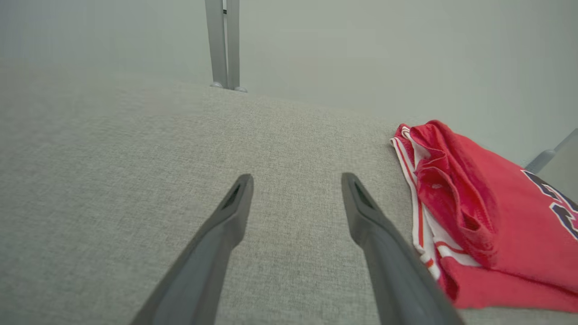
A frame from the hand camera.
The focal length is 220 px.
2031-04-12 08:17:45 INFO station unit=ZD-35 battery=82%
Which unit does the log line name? Unit ZD-35
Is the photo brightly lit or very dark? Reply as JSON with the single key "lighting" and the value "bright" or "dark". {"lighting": "bright"}
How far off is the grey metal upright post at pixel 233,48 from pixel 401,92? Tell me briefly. It's about 44.8 centimeters.
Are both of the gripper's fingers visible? Yes, both gripper fingers are visible.
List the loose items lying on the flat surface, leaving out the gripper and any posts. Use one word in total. Clothing
